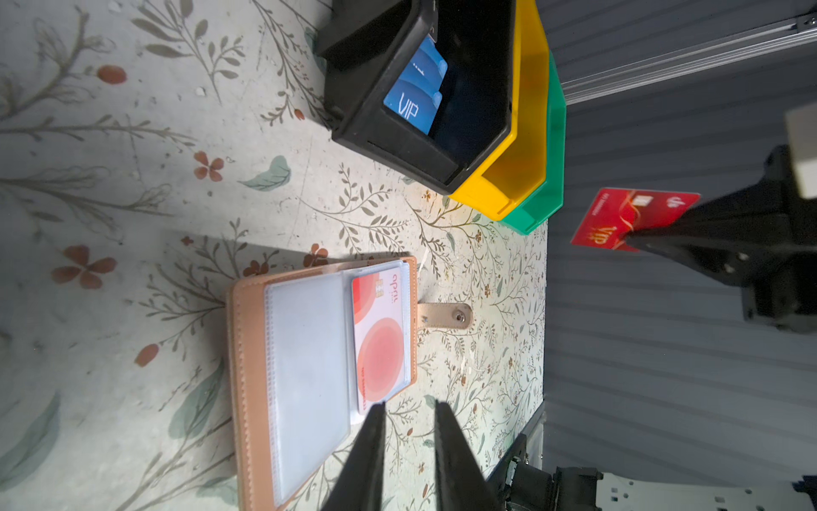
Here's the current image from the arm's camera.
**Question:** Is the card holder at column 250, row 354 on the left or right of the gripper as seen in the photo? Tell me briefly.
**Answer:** Left.

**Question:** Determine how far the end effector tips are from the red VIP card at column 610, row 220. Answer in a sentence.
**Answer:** The red VIP card at column 610, row 220 is 21.5 cm away.

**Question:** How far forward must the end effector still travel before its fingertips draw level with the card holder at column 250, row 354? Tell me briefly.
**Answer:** Around 2.2 cm forward.

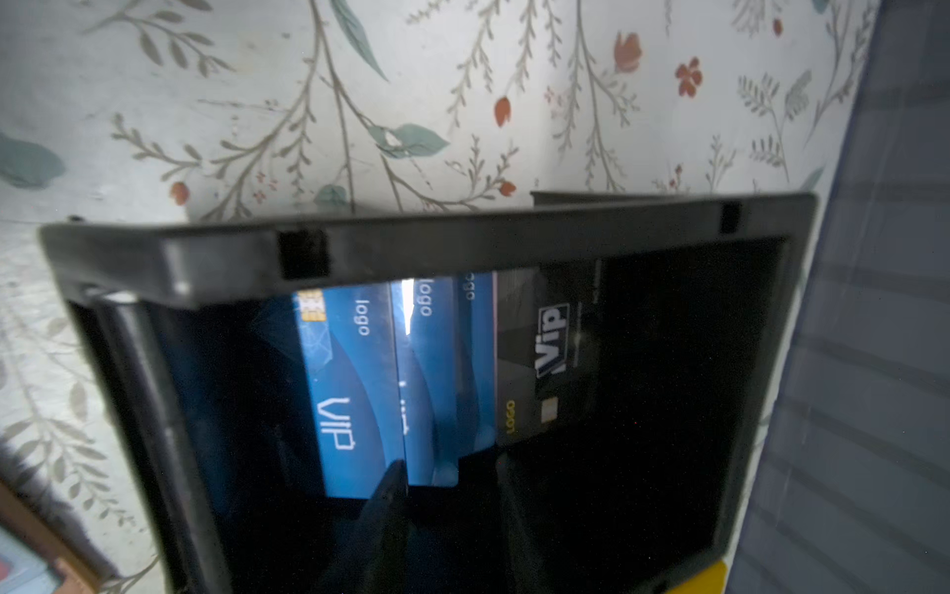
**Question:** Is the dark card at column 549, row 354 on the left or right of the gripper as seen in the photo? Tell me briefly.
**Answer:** Right.

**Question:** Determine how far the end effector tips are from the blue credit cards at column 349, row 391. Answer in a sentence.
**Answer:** The blue credit cards at column 349, row 391 are 4.5 cm away.

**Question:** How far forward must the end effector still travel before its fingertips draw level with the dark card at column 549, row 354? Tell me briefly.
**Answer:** Around 5.2 cm forward.

